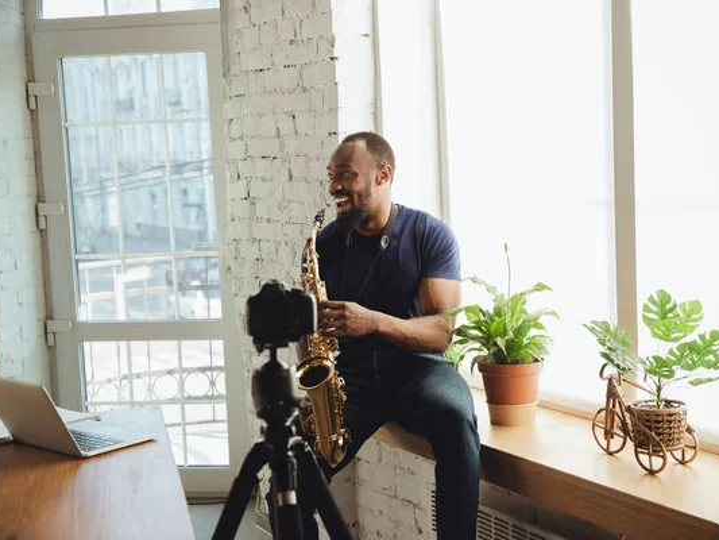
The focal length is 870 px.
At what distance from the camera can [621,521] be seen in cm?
218

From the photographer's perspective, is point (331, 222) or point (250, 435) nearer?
point (331, 222)

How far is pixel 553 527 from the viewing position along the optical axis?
109 inches

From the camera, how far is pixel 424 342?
2.77 metres

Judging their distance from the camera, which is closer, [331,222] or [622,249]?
[622,249]

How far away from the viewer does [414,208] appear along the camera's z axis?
3218 mm

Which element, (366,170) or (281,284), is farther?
(366,170)

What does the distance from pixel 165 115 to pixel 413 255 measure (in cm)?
171

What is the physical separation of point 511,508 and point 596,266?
853mm

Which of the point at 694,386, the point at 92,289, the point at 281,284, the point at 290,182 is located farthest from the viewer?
the point at 92,289

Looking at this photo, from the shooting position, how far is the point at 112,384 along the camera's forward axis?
13.9 feet

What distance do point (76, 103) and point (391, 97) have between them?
165 centimetres

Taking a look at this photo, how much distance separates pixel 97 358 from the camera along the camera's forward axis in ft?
14.0

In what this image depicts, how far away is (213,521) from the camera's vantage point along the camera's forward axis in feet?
12.9

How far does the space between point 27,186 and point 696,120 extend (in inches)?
119

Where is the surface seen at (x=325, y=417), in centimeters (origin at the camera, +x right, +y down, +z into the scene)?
(-10, 44, 263)

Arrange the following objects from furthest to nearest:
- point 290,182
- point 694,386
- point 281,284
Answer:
point 290,182
point 694,386
point 281,284

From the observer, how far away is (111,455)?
88.9 inches

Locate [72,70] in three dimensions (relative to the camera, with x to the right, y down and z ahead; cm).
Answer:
(-134, -93, 411)

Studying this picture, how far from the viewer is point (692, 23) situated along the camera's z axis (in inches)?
94.1

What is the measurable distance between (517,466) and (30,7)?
10.1ft

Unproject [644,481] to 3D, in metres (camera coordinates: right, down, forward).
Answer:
(0.73, 0.54, 2.23)

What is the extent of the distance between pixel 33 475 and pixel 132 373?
2.12m
